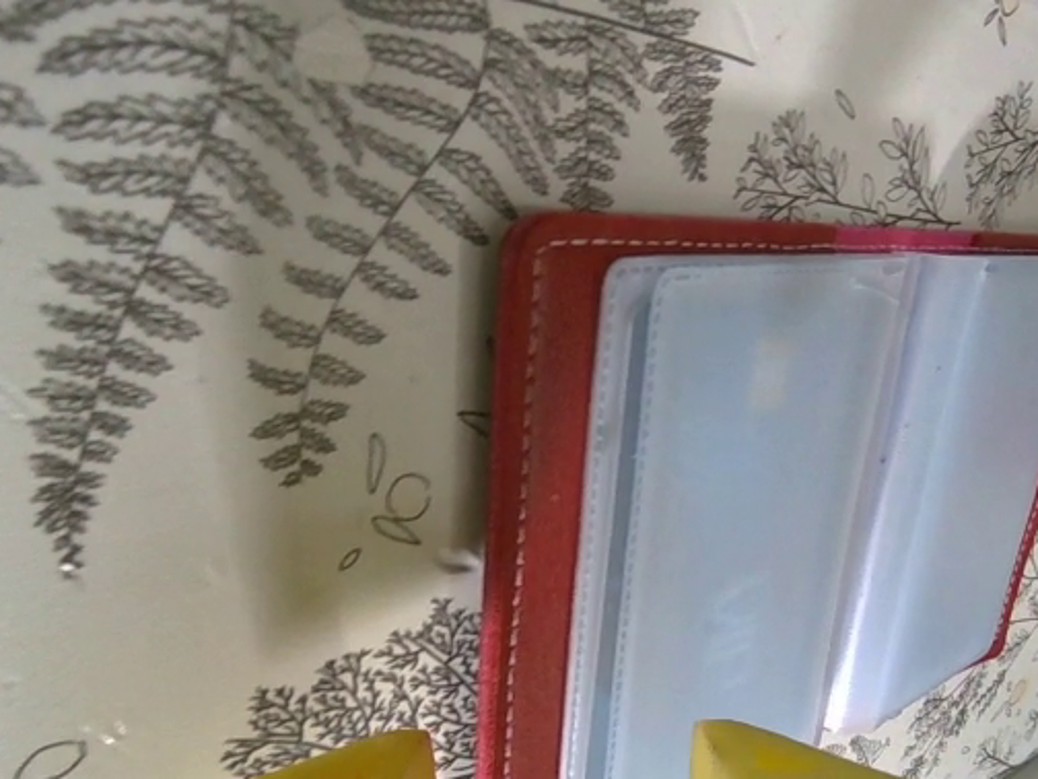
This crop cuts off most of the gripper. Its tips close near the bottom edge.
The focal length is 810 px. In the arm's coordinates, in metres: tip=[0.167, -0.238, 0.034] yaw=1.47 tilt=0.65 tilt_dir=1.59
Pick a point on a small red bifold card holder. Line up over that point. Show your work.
Small red bifold card holder: at (769, 512)
Spot straight below the gripper: (494, 701)
Gap right in the image ≈ 0.049 m
Gap up in the image ≈ 0.014 m
Image right, in the arm's axes = (cos(yaw), sin(yaw)) = (cos(1.47), sin(1.47)) = (0.101, 0.995)
Image up, in the arm's axes = (-sin(yaw), cos(yaw)) = (-0.995, 0.101)
Move = gap right * image right + gap up * image up = 0.049 * (0.101, 0.995) + 0.014 * (-0.995, 0.101) = (-0.009, 0.050) m
Target = tip + move = (0.167, -0.238) + (-0.009, 0.050) = (0.158, -0.188) m
Distance to move = sqrt((-0.009)^2 + 0.050^2) = 0.051 m
Lined up already (within 0.02 m)? 0.051 >= 0.02, so no
